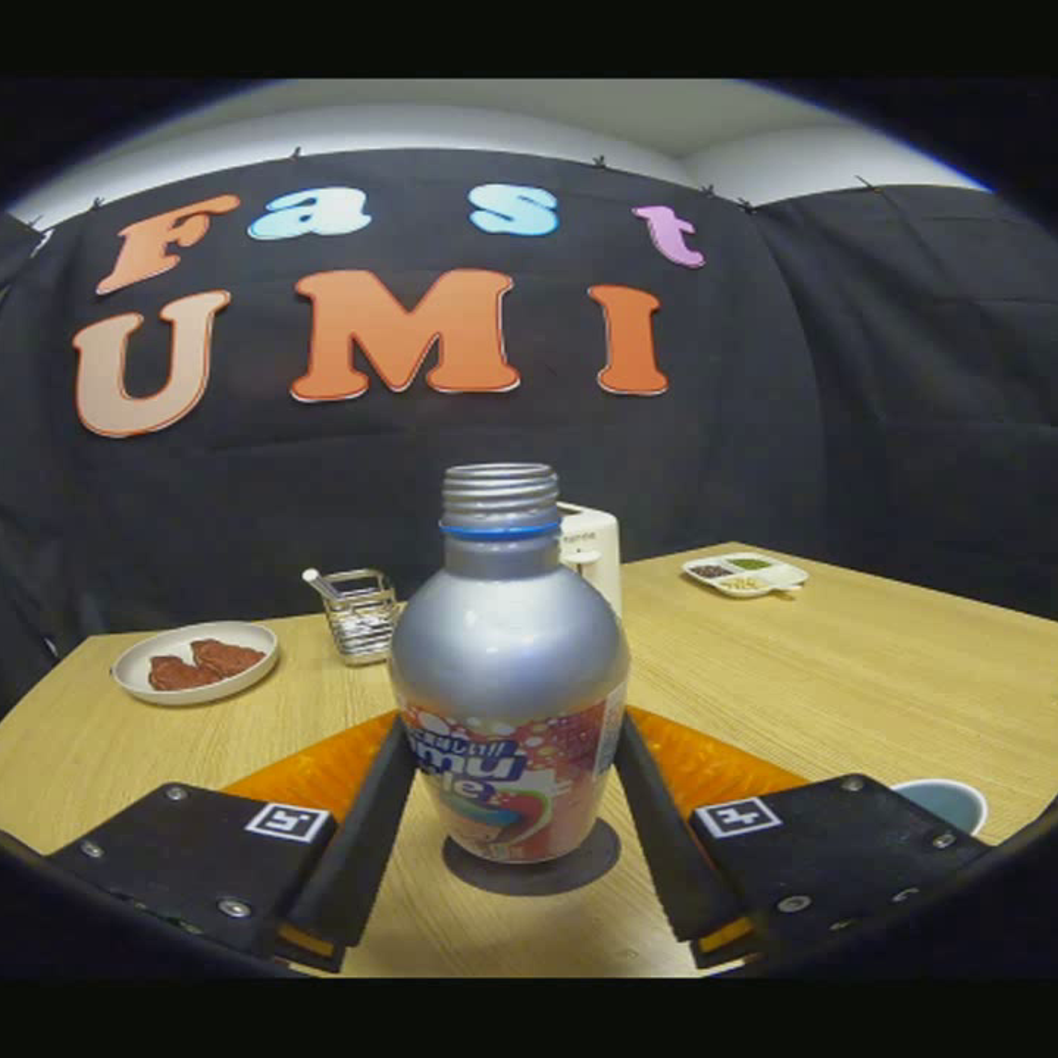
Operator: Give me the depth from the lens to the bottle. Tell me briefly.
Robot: Depth: 10.0 centimeters.
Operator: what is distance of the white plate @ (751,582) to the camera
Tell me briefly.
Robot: Around 55.2 centimeters.
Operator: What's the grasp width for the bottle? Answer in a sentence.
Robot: I'd estimate 5.7 centimeters.
